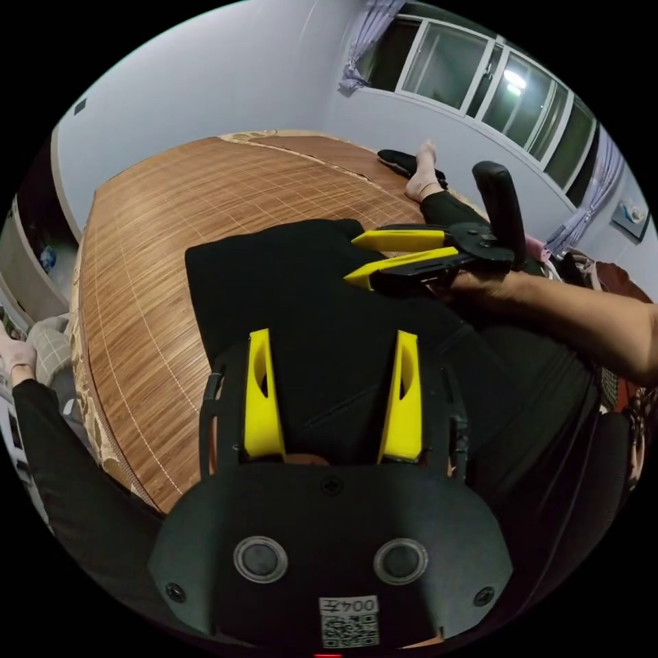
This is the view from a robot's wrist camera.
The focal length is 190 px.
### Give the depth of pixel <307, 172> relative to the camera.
20.7 inches.

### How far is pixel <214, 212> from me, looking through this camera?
13.2 inches.

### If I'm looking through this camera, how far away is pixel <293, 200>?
16.2 inches.

